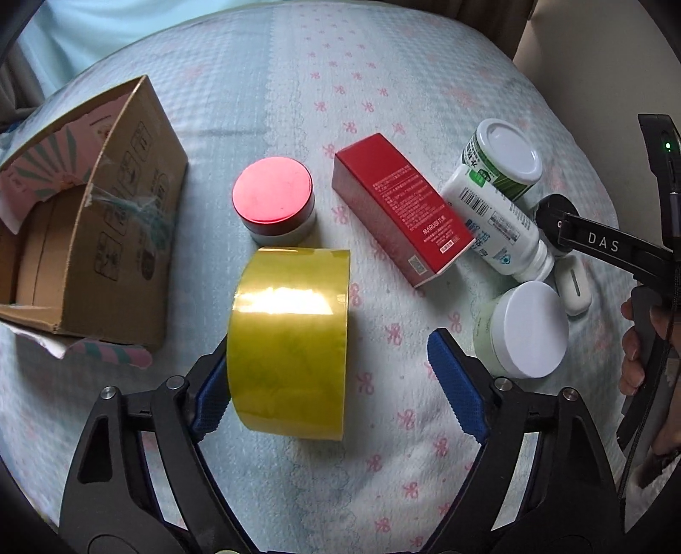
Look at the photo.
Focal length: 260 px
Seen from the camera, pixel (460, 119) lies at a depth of 9.5 inches.
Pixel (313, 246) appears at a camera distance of 7.3 inches.
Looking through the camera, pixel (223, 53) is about 10.2 inches away.
